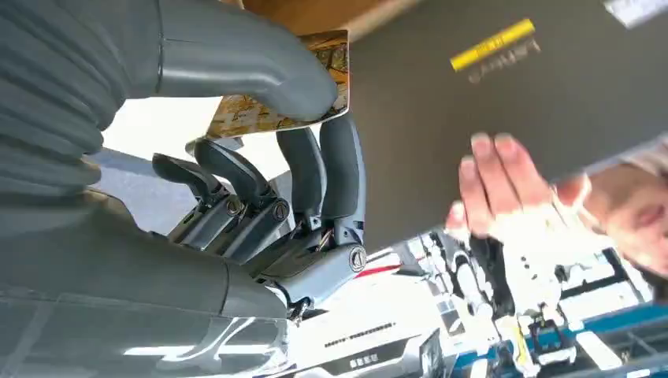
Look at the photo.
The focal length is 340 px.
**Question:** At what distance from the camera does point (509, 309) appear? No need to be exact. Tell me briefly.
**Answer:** Somewhere near 1.76 m.

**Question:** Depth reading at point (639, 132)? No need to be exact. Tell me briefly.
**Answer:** 0.22 m from the camera.

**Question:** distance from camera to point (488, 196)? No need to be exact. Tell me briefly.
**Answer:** Maybe 0.25 m.

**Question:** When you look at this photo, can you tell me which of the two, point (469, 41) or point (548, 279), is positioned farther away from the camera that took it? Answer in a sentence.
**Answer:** Point (548, 279) is farther.

